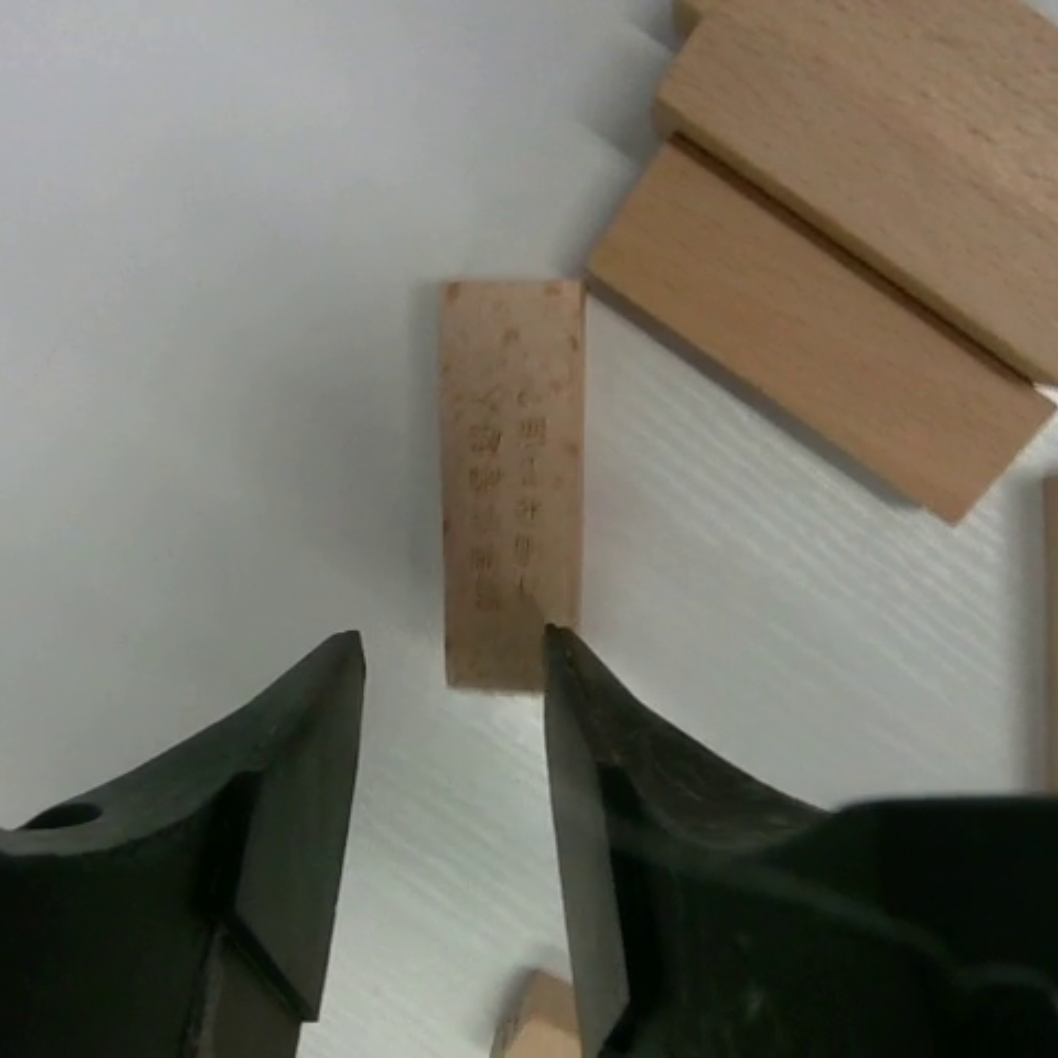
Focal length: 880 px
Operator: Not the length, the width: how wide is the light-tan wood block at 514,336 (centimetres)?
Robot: about 2.5 centimetres
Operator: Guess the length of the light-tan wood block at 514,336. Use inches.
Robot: about 2.9 inches
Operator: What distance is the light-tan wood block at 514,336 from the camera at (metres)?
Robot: about 0.148 metres
